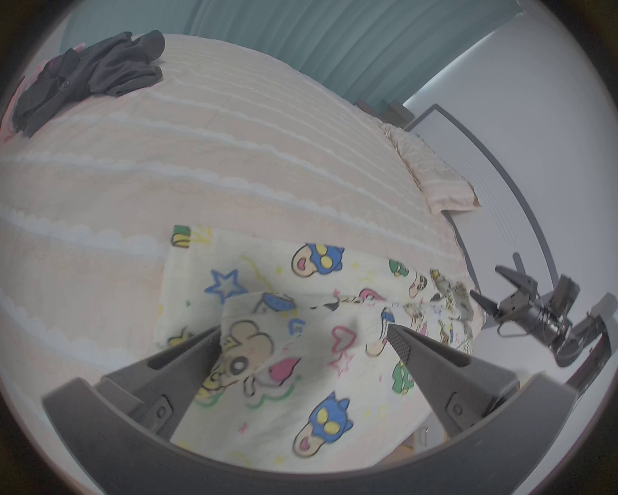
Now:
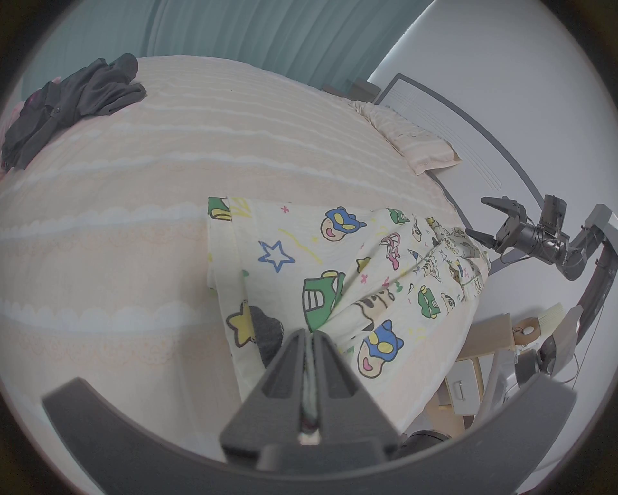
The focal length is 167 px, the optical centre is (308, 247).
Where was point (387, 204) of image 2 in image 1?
[391, 253]
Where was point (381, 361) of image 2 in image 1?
[322, 441]
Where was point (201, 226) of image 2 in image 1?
[157, 268]
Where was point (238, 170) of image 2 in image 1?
[220, 197]
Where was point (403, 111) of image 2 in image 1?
[431, 143]
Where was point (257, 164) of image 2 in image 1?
[246, 190]
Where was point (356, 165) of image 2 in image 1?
[367, 200]
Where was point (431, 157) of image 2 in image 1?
[450, 197]
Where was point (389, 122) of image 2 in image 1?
[415, 153]
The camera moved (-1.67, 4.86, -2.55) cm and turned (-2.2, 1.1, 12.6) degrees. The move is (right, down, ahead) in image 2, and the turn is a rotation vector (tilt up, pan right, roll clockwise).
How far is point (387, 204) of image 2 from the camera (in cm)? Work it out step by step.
In image 1: (391, 253)
Lens distortion: too large to triangulate
Depth ≈ 27.6 cm
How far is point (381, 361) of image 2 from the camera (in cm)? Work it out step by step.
In image 1: (322, 441)
Lens distortion: too large to triangulate
Depth ≈ 10.6 cm
